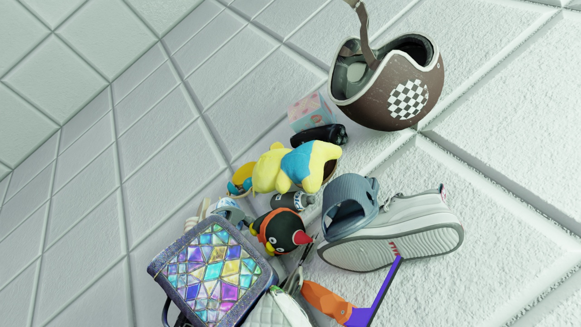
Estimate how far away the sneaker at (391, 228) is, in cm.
74.7
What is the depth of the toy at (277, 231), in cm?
85.8
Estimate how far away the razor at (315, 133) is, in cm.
100.7
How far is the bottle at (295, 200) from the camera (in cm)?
94.3
